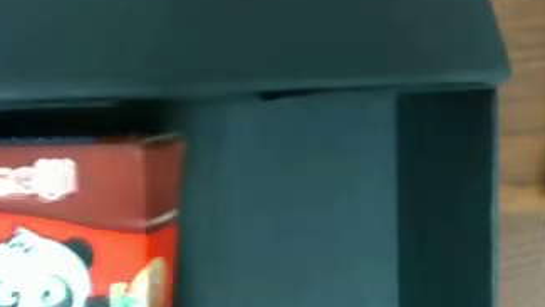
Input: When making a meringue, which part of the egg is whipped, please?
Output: The egg whites
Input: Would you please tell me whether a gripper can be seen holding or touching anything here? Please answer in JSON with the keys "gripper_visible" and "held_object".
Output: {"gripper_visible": false, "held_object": null}
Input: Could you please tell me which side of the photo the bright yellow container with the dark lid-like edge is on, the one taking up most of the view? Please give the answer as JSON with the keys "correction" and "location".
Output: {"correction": "The container taking up most of the view is dark grey-green, not bright yellow.", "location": "It fills the middle and reaches across most of the photo."}
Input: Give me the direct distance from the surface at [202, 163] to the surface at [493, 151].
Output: 118 mm
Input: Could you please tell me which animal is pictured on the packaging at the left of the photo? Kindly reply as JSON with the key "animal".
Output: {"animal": "panda"}
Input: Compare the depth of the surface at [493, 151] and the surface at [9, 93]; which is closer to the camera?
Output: the surface at [9, 93]
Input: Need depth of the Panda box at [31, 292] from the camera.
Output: 142 mm
